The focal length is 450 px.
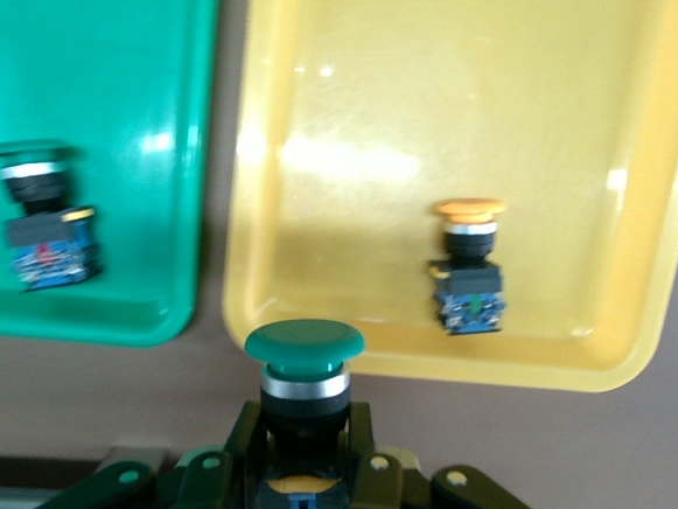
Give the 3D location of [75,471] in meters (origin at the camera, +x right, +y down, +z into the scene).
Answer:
(-0.170, 0.140, 0.285)

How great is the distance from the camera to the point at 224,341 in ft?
0.931

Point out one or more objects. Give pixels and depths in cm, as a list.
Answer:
- yellow-capped button (468, 265): 26.6 cm
- green-capped button (305, 363): 13.6 cm

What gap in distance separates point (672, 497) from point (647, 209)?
0.218 metres

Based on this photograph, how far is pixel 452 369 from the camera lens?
27.4cm

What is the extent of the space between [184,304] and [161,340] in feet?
0.083

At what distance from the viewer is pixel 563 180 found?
0.287m

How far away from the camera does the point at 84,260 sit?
250 mm

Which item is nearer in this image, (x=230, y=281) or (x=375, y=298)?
(x=230, y=281)

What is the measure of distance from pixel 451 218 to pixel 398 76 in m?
0.090

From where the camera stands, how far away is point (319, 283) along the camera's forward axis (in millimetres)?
283

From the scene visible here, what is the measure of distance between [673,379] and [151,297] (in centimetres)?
35.7

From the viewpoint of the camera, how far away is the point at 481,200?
27.5 cm

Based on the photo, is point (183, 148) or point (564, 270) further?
point (564, 270)

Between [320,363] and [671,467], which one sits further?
[671,467]

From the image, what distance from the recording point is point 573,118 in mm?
282

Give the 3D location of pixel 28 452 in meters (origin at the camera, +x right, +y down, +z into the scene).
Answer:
(-0.198, 0.126, 0.281)

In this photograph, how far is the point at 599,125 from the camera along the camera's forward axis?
0.284 metres
